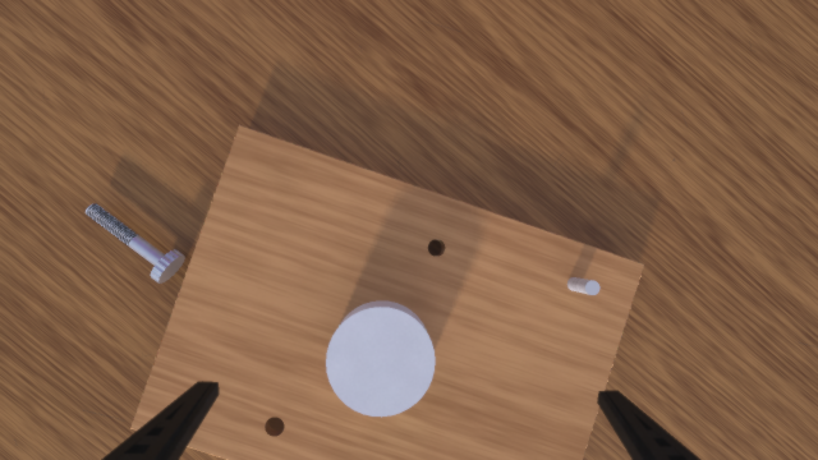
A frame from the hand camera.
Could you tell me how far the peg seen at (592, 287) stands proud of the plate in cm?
1.9
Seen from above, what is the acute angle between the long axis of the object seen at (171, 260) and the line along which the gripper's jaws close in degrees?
36
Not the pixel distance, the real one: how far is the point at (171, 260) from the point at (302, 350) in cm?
6.3
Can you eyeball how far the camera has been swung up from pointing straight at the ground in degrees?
3
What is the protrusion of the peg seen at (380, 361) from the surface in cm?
2.0
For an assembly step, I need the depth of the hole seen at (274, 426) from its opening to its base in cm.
0.6
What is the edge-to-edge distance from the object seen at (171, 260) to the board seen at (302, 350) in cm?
0.5
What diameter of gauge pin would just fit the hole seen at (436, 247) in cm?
0.7
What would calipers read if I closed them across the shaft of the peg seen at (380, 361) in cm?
3.9
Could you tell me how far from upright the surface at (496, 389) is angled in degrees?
90
